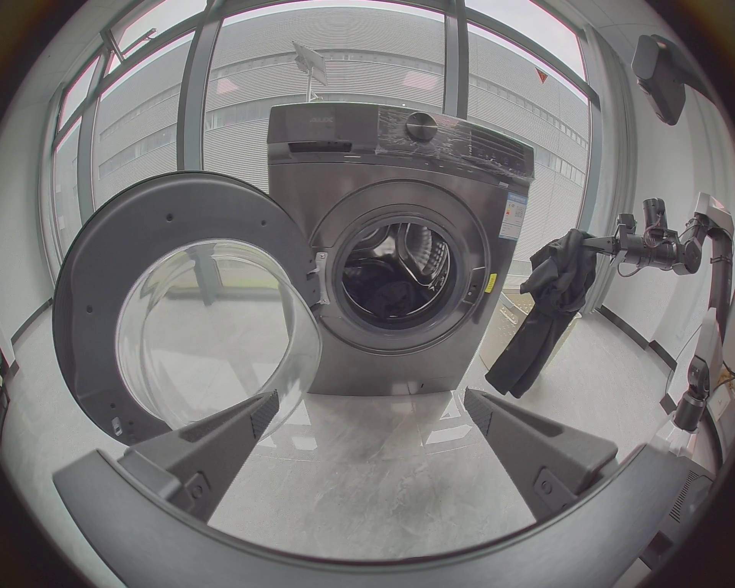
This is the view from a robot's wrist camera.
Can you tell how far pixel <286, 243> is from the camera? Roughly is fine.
The camera is 307 millimeters from pixel <286, 243>.
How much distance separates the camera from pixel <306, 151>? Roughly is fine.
It's 315 millimeters away.
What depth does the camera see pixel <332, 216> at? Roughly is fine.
Its depth is about 385 millimeters.
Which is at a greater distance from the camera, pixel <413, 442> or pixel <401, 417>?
Pixel <401, 417>, I'd say.
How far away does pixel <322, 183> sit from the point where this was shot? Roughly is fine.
Roughly 346 millimeters.
